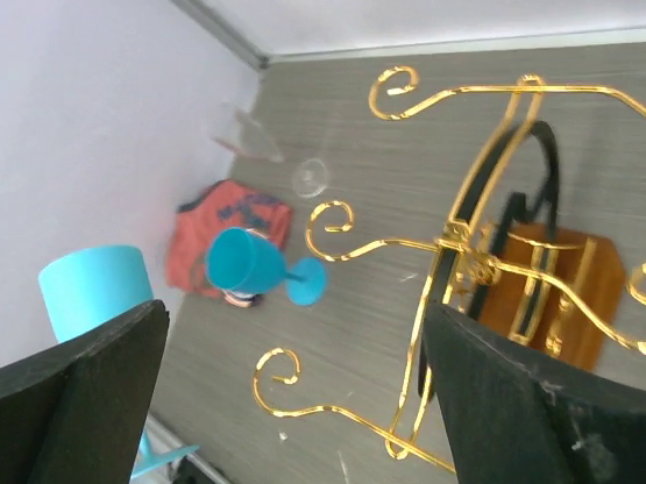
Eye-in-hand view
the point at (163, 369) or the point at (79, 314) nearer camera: point at (79, 314)
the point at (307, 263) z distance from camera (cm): 70.2
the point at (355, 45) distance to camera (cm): 78.3
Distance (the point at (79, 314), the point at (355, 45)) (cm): 64.2
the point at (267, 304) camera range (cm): 72.8
